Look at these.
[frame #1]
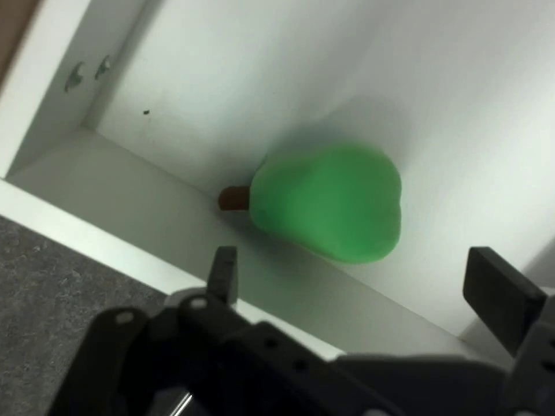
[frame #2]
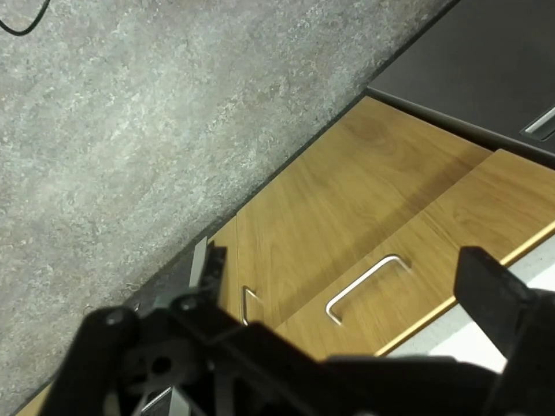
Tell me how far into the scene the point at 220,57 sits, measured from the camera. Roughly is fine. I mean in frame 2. 1.10 m.
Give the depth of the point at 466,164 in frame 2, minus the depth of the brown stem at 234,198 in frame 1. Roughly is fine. 0.33 m.
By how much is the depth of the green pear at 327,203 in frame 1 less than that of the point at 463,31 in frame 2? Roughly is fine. 0.65 m.
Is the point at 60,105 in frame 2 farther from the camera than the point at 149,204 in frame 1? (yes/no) Yes.
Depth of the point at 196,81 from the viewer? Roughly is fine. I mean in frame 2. 1.11 m.
